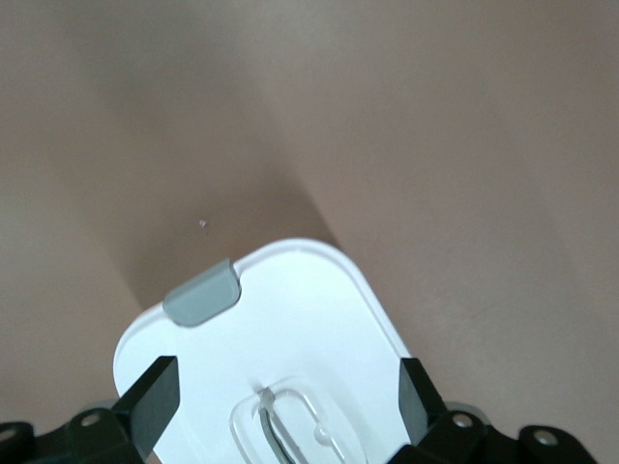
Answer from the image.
- Tell me how the hand must move, in its own frame, to be at the clip.
- Left: 7.7 centimeters, up: 0.6 centimeters, forward: 13.1 centimeters
- Hey, is the lid within 9 centimeters of your fingertips right now? (Y/N)
- N
